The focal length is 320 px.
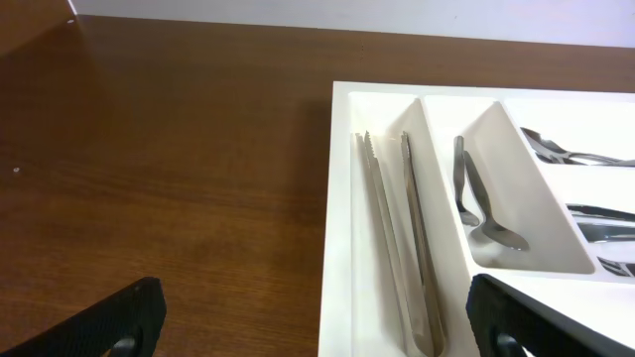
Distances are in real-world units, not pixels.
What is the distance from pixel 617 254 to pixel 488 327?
271 mm

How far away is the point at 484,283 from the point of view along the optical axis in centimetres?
8.8

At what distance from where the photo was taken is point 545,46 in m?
0.539

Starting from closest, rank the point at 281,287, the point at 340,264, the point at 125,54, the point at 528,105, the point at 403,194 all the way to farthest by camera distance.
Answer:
the point at 340,264, the point at 281,287, the point at 403,194, the point at 528,105, the point at 125,54

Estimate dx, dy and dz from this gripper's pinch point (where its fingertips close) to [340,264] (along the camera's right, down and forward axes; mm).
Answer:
(15, 20, 107)

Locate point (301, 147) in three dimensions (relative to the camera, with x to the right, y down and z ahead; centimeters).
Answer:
(-1.9, -3.5, 35.5)

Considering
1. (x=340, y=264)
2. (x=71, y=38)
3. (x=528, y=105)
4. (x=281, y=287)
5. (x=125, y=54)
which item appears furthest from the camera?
(x=71, y=38)

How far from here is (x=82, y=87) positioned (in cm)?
43.6

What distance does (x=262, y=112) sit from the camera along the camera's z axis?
40.0 centimetres

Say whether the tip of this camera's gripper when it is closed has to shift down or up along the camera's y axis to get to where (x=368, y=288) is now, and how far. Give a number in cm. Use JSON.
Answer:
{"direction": "down", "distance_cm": 4.9}

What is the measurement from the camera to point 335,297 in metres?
0.187

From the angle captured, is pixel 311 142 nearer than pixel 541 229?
No

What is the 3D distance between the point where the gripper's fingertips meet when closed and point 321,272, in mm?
163

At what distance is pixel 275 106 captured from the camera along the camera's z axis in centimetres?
40.9

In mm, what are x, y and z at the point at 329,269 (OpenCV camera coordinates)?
(7, 56, 199)

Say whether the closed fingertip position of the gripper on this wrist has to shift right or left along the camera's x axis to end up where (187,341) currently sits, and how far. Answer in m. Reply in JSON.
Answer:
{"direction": "left", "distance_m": 0.088}

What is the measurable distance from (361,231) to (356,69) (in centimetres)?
28.7

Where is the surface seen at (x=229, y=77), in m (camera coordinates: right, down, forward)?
(-0.126, -0.144, 0.457)

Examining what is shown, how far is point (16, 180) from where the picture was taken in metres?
0.316

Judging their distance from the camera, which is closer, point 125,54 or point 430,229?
point 430,229

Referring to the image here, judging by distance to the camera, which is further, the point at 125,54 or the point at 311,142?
the point at 125,54

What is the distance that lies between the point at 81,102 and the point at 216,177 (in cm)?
24.2

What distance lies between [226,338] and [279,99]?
29.3 centimetres

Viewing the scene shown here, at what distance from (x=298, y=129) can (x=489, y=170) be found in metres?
0.210

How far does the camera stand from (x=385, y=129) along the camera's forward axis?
35.9 cm

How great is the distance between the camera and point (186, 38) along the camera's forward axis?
1.794 ft

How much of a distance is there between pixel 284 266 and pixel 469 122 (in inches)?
9.86
